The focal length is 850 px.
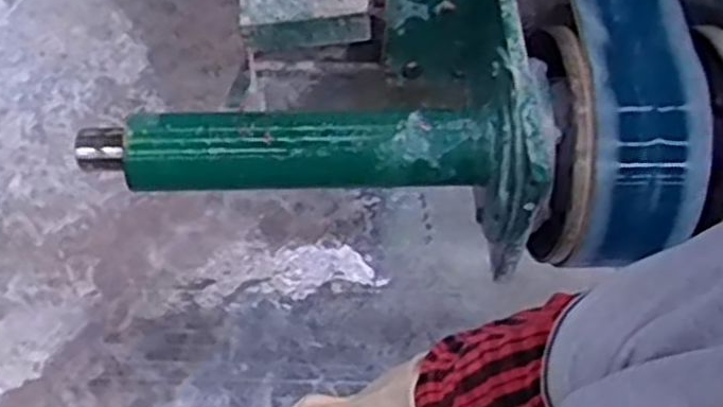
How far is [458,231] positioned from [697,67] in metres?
0.73

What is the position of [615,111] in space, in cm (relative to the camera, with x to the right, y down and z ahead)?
(26.4, -9.5, 89.4)

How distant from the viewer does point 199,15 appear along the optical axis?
1874 millimetres

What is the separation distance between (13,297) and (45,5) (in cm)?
71.6

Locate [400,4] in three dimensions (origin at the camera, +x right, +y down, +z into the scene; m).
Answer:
(0.046, -0.239, 1.029)

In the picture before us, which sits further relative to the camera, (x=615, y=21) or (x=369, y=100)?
(x=369, y=100)

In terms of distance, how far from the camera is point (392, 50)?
1.09m

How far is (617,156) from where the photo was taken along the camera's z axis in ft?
2.97

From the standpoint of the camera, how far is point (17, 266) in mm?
1532

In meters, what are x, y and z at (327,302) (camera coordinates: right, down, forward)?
(-0.063, 0.180, 1.542)

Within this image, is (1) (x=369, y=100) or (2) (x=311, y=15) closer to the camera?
(2) (x=311, y=15)

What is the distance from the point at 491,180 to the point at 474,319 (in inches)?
24.83

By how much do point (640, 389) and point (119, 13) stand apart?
1.79m

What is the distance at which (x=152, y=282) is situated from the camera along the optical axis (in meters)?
1.55

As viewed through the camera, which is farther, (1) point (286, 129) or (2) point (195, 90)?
(2) point (195, 90)

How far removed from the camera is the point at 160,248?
1.58 m

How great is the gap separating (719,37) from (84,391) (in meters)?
1.10

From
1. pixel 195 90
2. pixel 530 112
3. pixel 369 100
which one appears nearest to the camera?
pixel 530 112

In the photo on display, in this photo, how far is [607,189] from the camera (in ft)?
2.97

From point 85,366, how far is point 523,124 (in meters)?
0.93

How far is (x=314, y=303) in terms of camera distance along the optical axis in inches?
60.47

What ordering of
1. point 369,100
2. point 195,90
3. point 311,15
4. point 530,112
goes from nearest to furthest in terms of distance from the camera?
point 530,112 → point 311,15 → point 369,100 → point 195,90

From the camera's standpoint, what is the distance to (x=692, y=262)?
298mm
